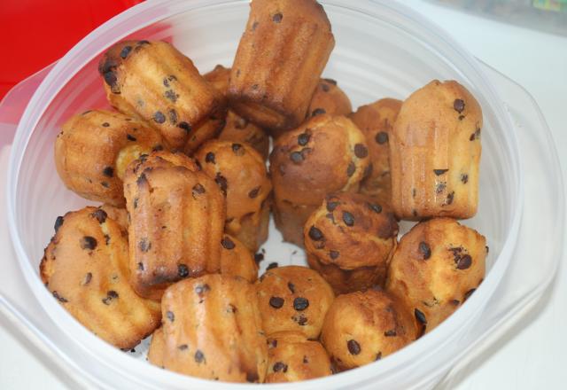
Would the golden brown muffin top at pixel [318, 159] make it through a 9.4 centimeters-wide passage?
yes
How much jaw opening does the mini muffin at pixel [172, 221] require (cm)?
3.3 centimeters
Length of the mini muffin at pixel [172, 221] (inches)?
2.0 inches
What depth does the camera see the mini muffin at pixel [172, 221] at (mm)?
372 millimeters
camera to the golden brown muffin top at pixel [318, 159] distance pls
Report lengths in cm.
40.7 centimeters
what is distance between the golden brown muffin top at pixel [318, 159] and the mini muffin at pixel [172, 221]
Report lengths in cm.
6.7 centimeters
